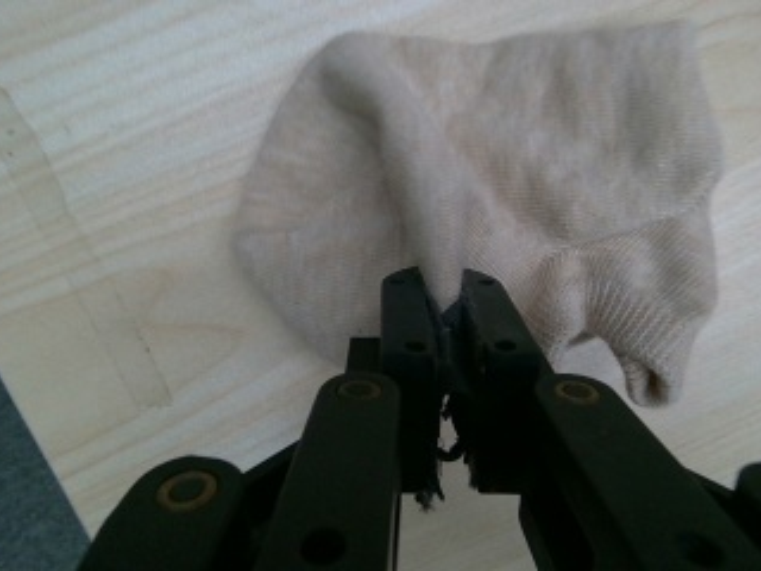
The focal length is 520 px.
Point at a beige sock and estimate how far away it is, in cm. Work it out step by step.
Pixel: (507, 179)
Edge pixels: (240, 199), (710, 215)
Apparent size = √((710 - 240)² + (215 - 199)²) = 470 px
Physical size ≈ 10.6 cm
Depth = focal length × physical size / apparent size = 520 × 10.6 / 470 = 11.7 cm
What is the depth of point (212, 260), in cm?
13.2
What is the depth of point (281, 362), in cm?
13.6
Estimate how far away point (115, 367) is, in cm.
13.3
